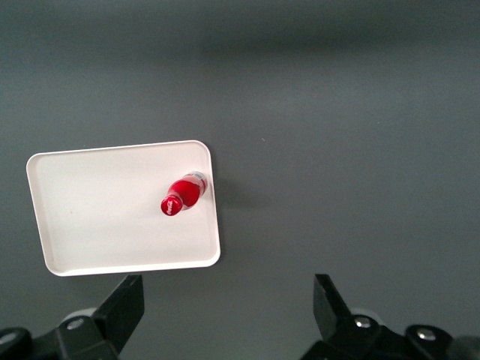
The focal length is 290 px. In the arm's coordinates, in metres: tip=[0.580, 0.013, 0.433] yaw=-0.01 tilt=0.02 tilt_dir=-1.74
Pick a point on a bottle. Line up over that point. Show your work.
Bottle: at (185, 191)
Where the gripper would land: (240, 175)
Error right in the picture ≈ -0.086 m
Error up in the picture ≈ -0.007 m
Picture right, in the arm's axes = (cos(yaw), sin(yaw)) = (cos(-0.01), sin(-0.01)) = (1.000, -0.010)
Picture up, in the arm's axes = (-sin(yaw), cos(yaw)) = (0.010, 1.000)
Move = error right · picture right + error up · picture up = -0.086 · (1.000, -0.010) + (-0.007) · (0.010, 1.000) = (-0.086, -0.006) m
Goal = tip + move = (0.580, 0.013) + (-0.086, -0.006) = (0.494, 0.007) m
Length of the move = √((-0.086)² + (-0.006)²) = 0.086 m
Lined up before the move (within 0.02 m)? 0.086 ≥ 0.02, so no
